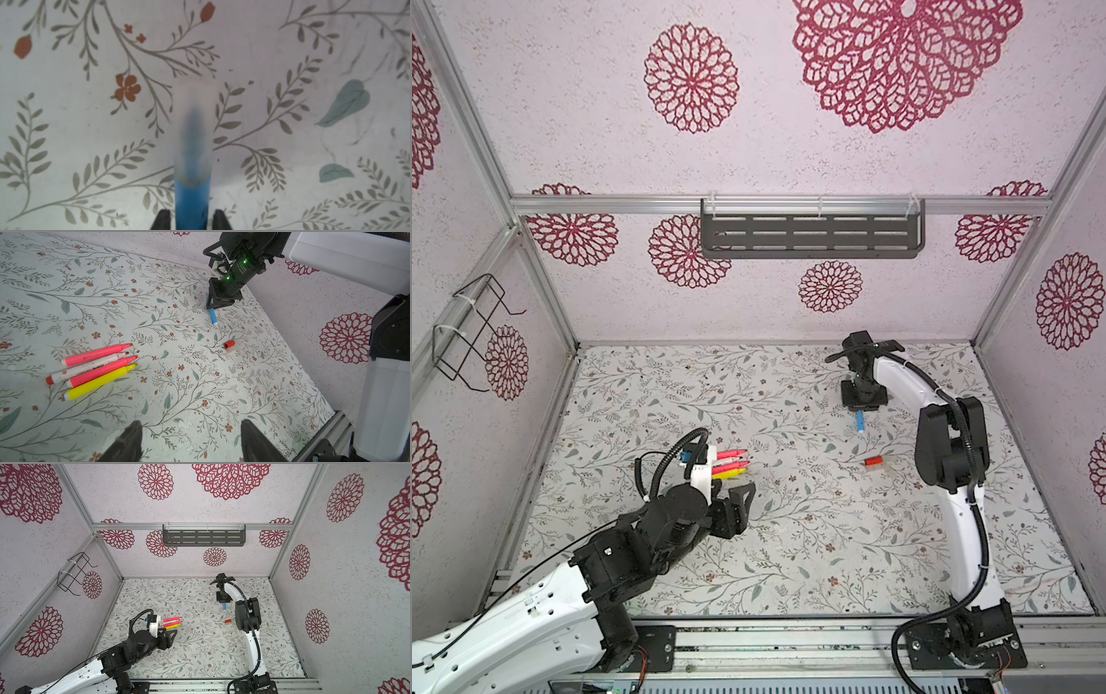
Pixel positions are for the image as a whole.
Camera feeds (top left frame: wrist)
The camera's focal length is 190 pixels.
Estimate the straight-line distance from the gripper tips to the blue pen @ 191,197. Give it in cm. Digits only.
1.4
